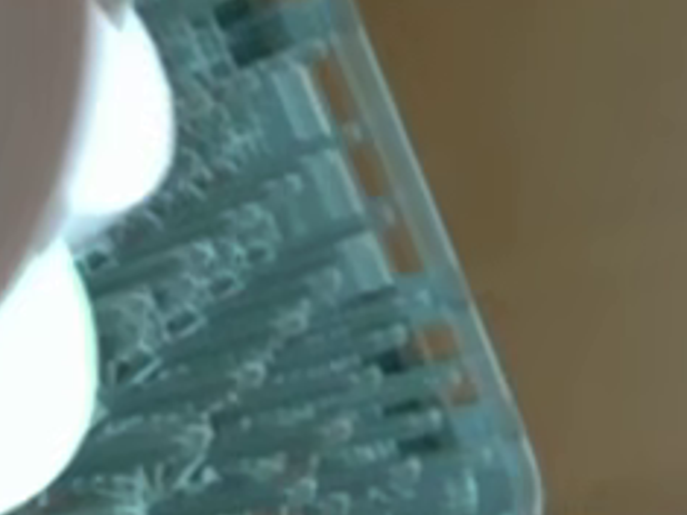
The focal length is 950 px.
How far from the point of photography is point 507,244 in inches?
29.53

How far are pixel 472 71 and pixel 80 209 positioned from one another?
0.473 meters

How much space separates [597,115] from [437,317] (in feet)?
0.647

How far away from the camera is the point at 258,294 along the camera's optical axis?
54.4 centimetres

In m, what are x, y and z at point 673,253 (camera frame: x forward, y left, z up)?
(0.713, -0.221, 0.003)

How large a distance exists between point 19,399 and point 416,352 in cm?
39.8

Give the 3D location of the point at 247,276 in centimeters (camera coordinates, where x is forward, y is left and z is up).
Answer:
(54.1, 5.6, -1.1)

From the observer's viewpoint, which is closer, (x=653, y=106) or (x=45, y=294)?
(x=45, y=294)

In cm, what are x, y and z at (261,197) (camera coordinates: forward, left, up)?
(56.8, 5.0, 3.6)

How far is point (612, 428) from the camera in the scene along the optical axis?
29.78 inches

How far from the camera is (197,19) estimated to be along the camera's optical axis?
554 millimetres

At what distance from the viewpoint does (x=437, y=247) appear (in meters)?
0.613

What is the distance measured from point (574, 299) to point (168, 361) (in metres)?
0.380

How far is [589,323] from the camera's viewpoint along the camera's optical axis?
744 millimetres

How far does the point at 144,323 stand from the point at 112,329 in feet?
0.084

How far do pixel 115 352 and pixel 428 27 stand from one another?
1.346 ft

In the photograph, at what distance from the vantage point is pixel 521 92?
0.723 meters

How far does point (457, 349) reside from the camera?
0.629m

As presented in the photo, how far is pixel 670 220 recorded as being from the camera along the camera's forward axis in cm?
70.9
